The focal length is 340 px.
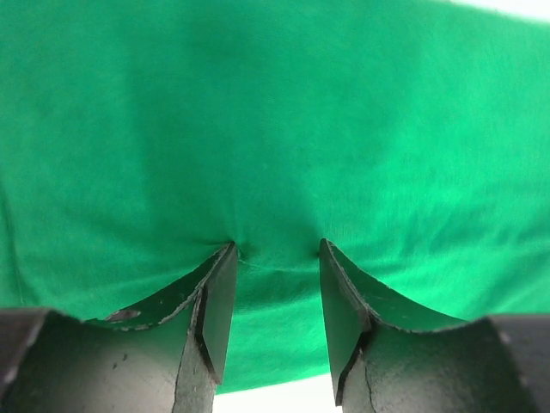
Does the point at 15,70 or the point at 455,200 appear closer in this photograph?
the point at 15,70

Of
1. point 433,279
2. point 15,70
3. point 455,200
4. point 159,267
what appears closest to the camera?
point 15,70

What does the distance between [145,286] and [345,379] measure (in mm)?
94

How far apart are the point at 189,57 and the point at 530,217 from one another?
193 mm

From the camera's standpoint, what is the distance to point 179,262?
0.143 meters

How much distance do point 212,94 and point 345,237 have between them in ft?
0.283

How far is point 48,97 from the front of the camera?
106mm

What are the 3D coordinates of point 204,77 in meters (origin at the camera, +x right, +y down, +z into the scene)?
(-0.026, -0.045, 0.115)

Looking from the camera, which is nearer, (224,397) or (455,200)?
(455,200)

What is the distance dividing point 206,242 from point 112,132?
5.6cm

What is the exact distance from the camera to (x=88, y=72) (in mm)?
106

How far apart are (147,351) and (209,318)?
0.139 ft

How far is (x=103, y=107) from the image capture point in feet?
0.367

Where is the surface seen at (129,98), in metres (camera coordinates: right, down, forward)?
(-0.051, -0.037, 0.113)

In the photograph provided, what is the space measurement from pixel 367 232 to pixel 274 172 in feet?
0.180

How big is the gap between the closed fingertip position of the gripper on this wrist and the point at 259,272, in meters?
0.015

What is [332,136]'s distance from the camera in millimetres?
137

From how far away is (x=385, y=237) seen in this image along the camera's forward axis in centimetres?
16.2

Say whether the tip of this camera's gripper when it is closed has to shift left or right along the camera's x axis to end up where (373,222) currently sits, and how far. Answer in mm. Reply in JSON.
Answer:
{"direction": "right", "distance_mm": 45}

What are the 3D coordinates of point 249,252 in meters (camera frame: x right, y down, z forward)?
(-0.013, 0.020, 0.149)

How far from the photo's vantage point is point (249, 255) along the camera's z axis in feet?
0.492

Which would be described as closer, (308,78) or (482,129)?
(308,78)

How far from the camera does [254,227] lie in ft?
0.478

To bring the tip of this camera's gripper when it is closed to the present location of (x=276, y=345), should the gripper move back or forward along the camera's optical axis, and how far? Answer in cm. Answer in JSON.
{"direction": "forward", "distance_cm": 3.8}

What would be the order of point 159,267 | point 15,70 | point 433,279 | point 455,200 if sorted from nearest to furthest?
point 15,70 < point 159,267 < point 455,200 < point 433,279

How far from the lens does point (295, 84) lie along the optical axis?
124 millimetres

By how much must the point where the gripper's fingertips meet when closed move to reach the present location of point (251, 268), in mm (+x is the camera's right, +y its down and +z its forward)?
(-11, 9, 5)
